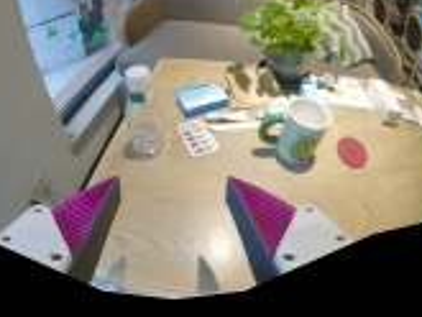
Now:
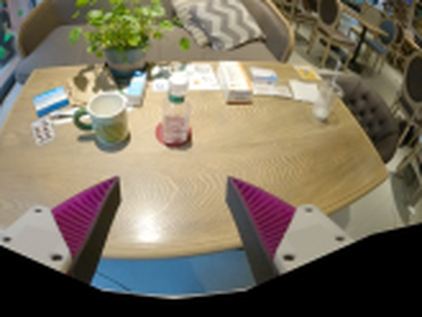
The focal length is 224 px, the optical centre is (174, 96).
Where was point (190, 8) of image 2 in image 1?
hidden
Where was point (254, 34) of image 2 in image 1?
[366, 54]
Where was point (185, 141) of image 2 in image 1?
[363, 162]
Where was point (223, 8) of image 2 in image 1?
[341, 24]
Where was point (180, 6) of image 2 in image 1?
hidden
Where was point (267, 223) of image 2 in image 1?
on the gripper
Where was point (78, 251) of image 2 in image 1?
on the gripper
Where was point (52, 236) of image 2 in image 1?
on the gripper
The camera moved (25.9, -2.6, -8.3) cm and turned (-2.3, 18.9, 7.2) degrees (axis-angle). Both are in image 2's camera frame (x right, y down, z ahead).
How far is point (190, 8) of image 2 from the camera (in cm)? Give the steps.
Match in image 1: hidden, so can't triangulate
Estimated depth ~ 142.9 cm
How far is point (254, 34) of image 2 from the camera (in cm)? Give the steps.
Match in image 1: (366, 54)
Lens distortion: too large to triangulate
Estimated depth ~ 140.2 cm
